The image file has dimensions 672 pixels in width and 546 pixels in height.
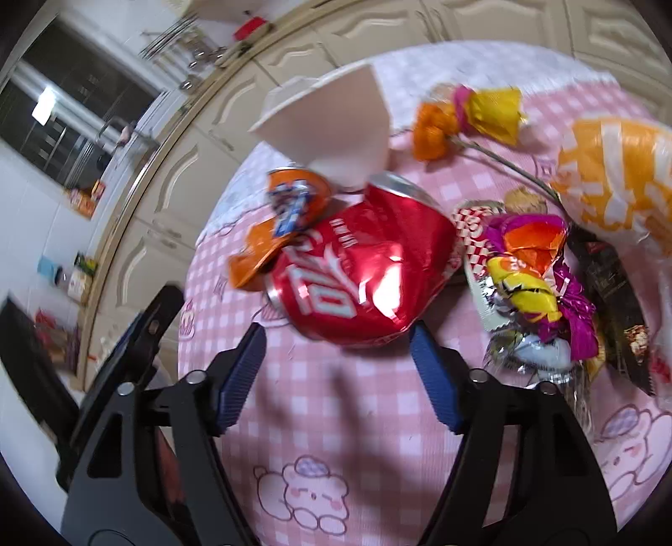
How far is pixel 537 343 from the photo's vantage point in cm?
7.3

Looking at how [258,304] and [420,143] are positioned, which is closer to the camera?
[420,143]

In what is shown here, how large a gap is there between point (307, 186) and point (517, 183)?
0.447 ft

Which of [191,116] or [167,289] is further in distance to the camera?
[191,116]

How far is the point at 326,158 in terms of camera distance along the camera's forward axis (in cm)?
18.6

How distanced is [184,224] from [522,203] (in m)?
1.083

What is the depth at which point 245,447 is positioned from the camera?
154 millimetres

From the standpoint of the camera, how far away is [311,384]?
15.3 centimetres

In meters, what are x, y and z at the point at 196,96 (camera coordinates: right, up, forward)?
(-0.870, 0.999, 1.191)

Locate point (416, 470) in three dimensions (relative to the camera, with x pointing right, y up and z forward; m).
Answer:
(0.041, -0.111, 0.097)

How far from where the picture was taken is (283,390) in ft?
0.530

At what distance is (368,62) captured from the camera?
0.431 feet

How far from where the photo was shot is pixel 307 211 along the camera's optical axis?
0.527ft

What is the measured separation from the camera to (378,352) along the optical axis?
0.140m

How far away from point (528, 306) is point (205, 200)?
1.107 metres

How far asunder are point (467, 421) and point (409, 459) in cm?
7.3

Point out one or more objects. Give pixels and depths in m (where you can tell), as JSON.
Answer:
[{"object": "dark snack wrapper", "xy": [618, 294]}, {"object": "orange can", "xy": [290, 206], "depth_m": 0.165}, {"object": "orange-and-white bag", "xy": [618, 177]}, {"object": "red can", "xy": [361, 269], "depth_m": 0.132}]
